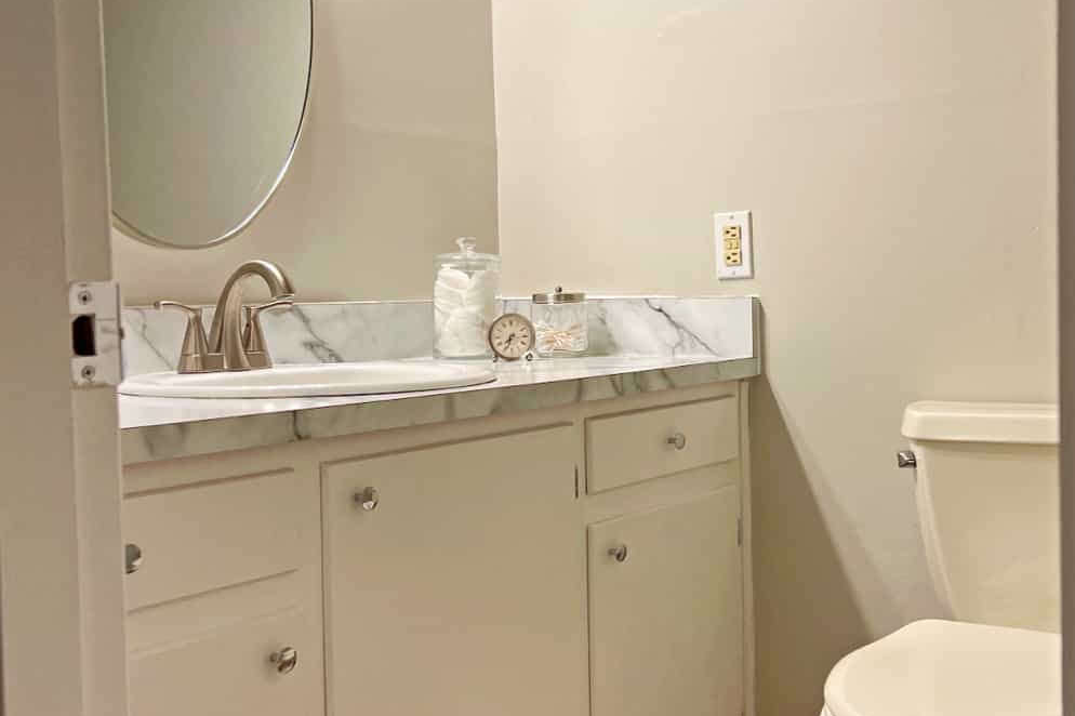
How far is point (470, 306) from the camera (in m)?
2.375
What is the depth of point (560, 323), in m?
2.410
